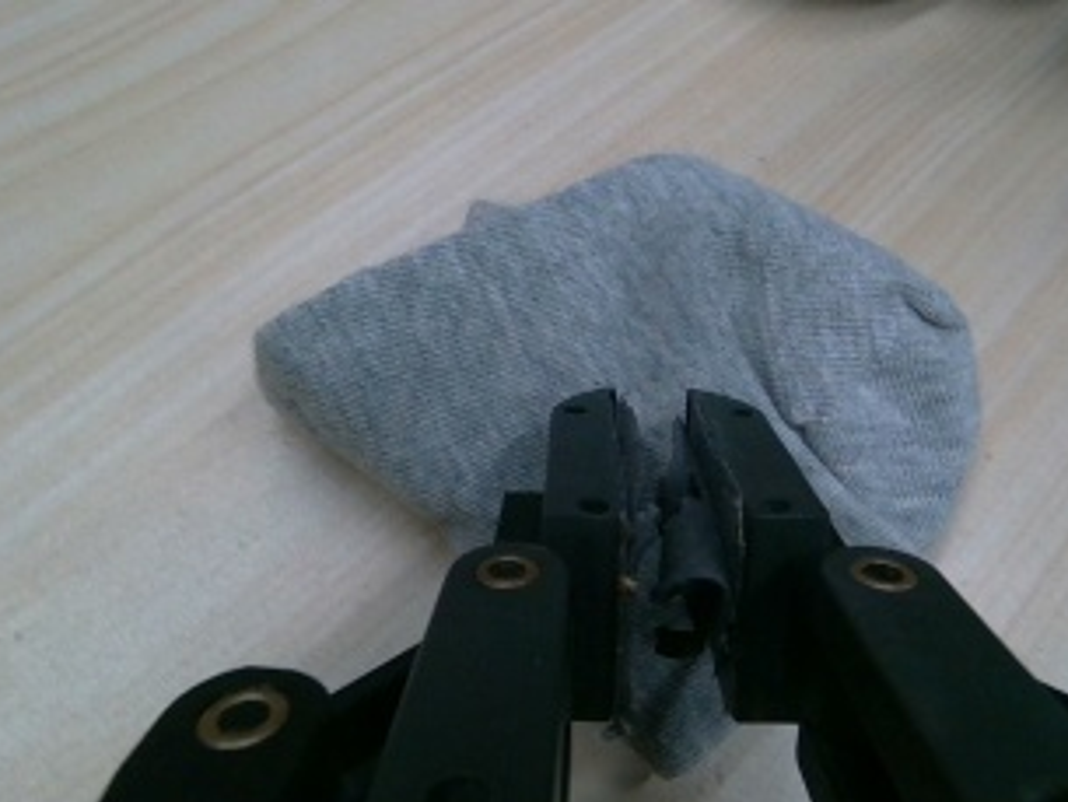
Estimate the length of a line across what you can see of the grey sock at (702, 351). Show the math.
Physical size ≈ 9.4 cm
Endpoints: (257, 345), (971, 356)
Size in pixels = √((971 − 257)² + (356 − 345)²) = 714 px
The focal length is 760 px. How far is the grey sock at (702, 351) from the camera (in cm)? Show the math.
Distance = focal length × physical size / size in pixels = 760 × 9.4 / 714 = 10.0 cm
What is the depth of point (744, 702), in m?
0.07
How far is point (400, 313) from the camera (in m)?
0.09
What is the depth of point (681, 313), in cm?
10.4
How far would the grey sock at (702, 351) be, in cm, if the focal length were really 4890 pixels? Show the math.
Distance = focal length × physical size / size in pixels = 4890 × 9.4 / 714 = 64.4 cm
